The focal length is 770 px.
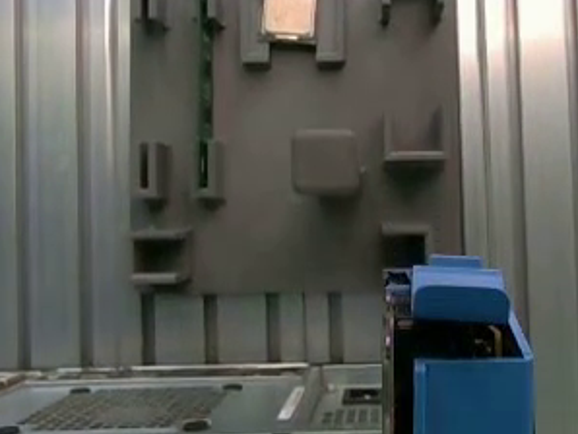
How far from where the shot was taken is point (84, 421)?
36.0 cm

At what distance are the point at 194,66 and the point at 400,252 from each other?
0.576 feet

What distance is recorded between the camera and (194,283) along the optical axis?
1.617ft

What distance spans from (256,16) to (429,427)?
15.54 inches

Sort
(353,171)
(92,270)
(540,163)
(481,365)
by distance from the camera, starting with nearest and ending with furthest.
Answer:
(481,365), (353,171), (540,163), (92,270)

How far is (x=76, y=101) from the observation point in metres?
0.513

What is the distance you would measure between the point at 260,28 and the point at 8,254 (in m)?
0.215

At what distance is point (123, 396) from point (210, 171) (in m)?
0.140

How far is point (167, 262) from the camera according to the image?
47.4cm

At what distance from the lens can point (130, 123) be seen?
0.501 metres

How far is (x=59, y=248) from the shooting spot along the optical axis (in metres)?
0.511

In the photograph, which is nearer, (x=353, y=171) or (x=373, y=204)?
(x=353, y=171)

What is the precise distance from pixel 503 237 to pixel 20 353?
0.315 meters

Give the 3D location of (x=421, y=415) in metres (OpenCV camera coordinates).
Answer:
(0.022, 0.033, 0.125)

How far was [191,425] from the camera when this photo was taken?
0.341m

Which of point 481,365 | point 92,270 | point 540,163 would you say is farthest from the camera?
point 92,270

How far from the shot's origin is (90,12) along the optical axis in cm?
51.3

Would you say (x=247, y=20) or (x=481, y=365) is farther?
(x=247, y=20)

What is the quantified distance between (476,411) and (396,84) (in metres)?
0.378

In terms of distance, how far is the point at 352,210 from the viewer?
0.484 m

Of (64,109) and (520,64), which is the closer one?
(520,64)

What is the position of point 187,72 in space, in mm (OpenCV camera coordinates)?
(-63, -91, 497)

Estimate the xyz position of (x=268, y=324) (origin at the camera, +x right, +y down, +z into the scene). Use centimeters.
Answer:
(-1.2, 6.8, 49.5)
